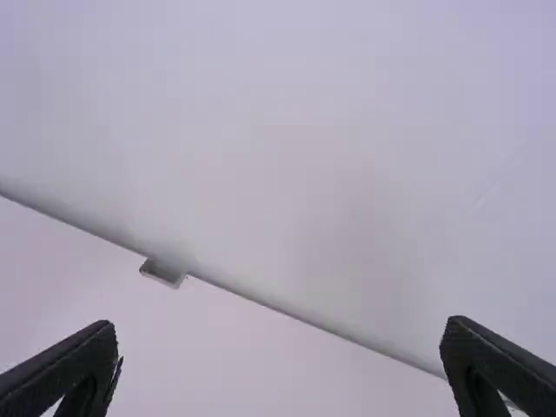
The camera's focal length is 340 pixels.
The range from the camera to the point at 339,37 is 31 centimeters.
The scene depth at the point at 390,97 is 33 centimeters.
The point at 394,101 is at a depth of 33 centimeters.
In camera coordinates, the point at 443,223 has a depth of 39 centimeters.
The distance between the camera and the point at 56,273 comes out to 47 centimeters.
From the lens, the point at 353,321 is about 52 centimeters away.
